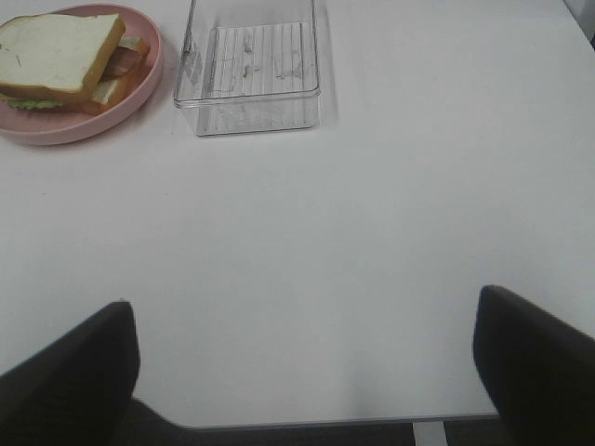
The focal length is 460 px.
Okay, the surface at (322,32) versus the surface at (213,393): which one's closer to the camera? Reply in plain English.
Closer: the surface at (213,393)
Give an estimate of the distance between the surface at (322,32) and the surface at (66,166). I need it in cm. Reply in plain English.
I'd say 30.2 cm.
How far does the surface at (507,410) lie from the point of view of this shot? I need it in cm. Reply in plain English.
Roughly 10.6 cm from the viewpoint.
How far from the camera would you say the surface at (502,234) is? I need it in cm. Reply in plain English.
I'd say 35.9 cm.
Compare the depth of the surface at (245,17) and the surface at (105,403); which is closer to the camera? Reply in plain English.
The surface at (105,403), it seems.
the depth at the surface at (66,166)? I need it in cm. Reply in plain English.
The depth is 43.8 cm.
